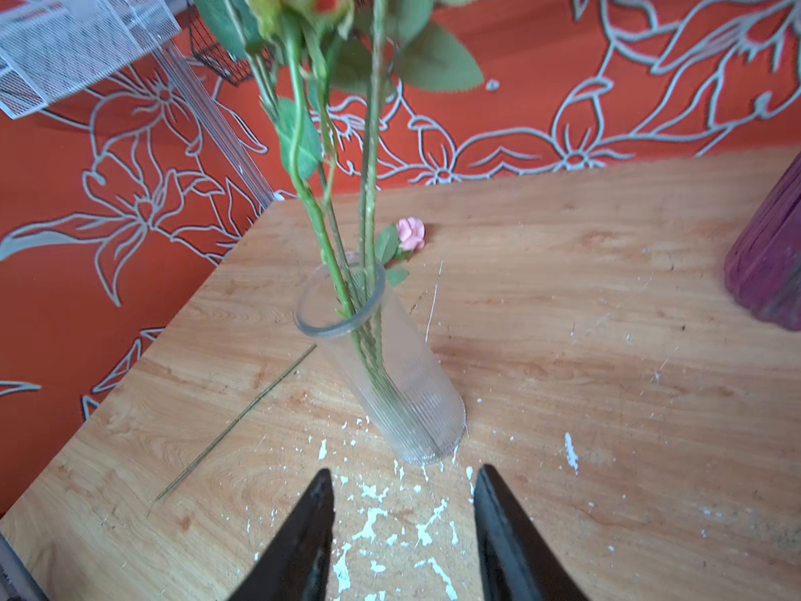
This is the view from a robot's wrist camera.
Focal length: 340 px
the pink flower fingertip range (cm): 44.3
